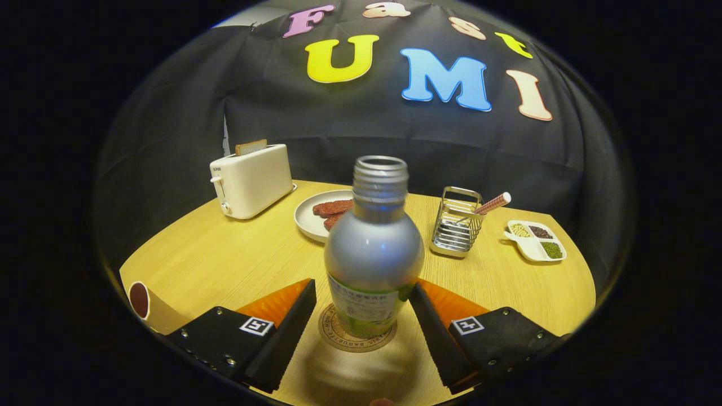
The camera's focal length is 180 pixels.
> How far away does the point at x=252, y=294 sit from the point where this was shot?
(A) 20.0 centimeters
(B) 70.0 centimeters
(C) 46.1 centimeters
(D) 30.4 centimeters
(A) 20.0 centimeters
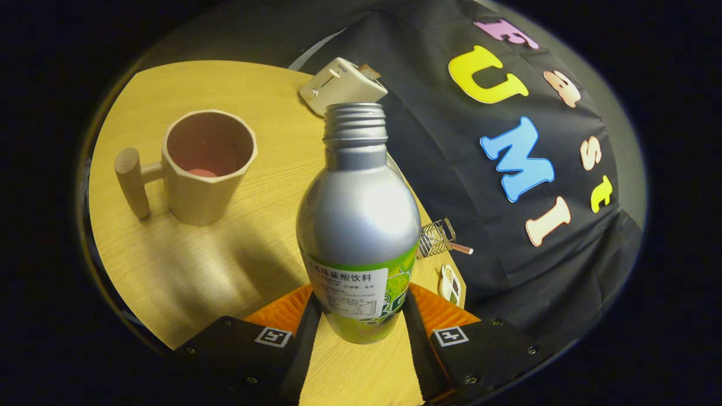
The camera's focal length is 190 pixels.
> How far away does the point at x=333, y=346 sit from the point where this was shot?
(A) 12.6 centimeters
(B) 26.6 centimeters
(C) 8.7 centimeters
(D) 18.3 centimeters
(D) 18.3 centimeters
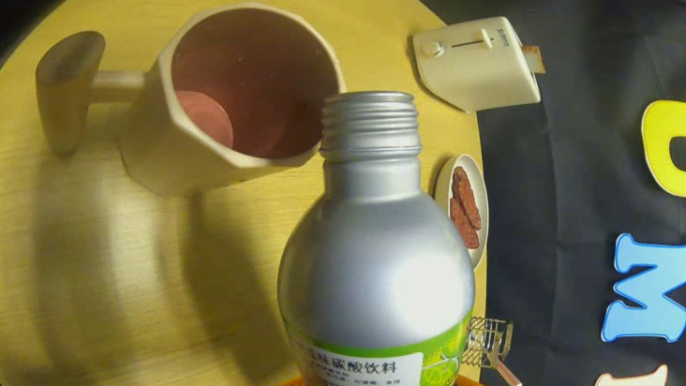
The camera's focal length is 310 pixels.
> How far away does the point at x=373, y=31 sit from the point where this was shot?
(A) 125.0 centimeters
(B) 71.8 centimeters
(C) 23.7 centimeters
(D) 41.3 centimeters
(D) 41.3 centimeters
